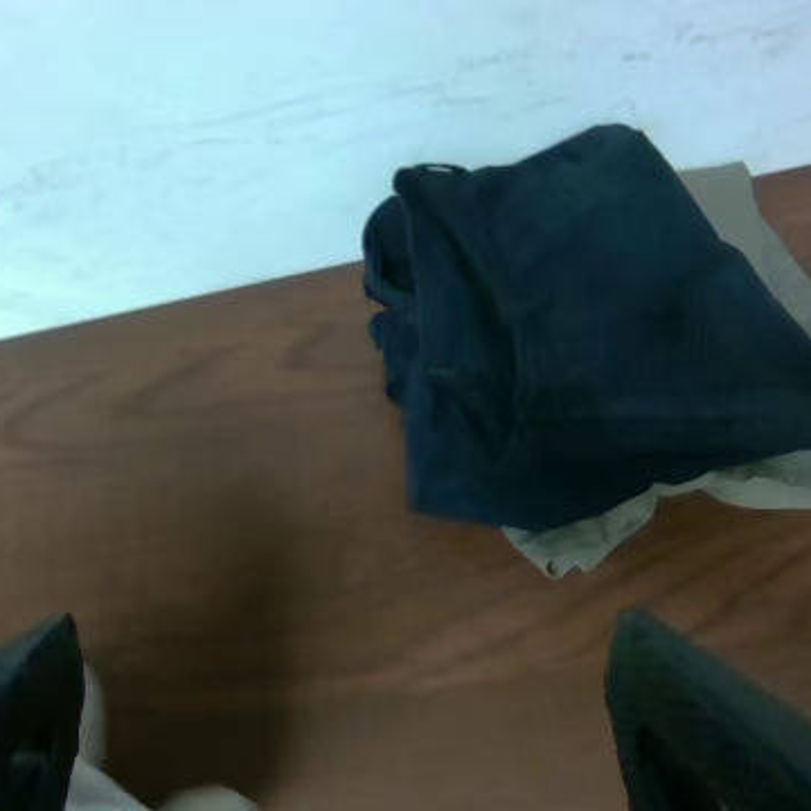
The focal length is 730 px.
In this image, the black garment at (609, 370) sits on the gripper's right.
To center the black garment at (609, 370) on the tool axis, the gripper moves 15.5cm to the right and 8.9cm down.
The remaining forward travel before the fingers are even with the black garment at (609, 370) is 32.5cm.
